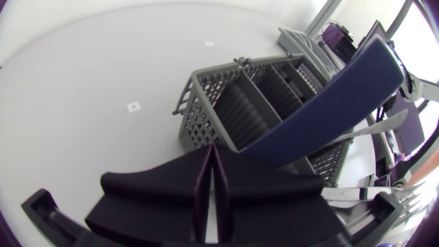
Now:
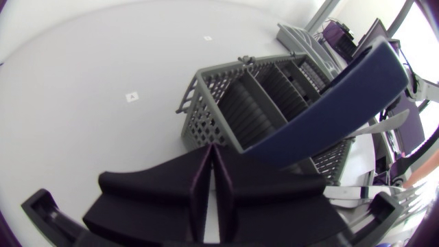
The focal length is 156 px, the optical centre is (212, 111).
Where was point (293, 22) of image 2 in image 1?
[293, 25]
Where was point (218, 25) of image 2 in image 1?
[219, 30]
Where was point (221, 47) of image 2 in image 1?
[223, 54]
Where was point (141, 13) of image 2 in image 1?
[140, 17]
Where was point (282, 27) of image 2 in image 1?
[282, 31]
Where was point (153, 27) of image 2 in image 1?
[152, 32]
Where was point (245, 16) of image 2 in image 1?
[246, 20]
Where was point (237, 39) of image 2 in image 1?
[239, 45]
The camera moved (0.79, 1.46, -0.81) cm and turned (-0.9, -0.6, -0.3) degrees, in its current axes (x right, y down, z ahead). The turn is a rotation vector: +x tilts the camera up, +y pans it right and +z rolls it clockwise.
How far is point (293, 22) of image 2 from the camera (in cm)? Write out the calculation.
Match in image 1: (293, 25)
Lens distortion: too large to triangulate
Depth by eye ≈ 97.9 cm
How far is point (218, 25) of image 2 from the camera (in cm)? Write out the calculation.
Match in image 1: (219, 30)
Lens distortion: too large to triangulate
Depth by eye ≈ 40.5 cm
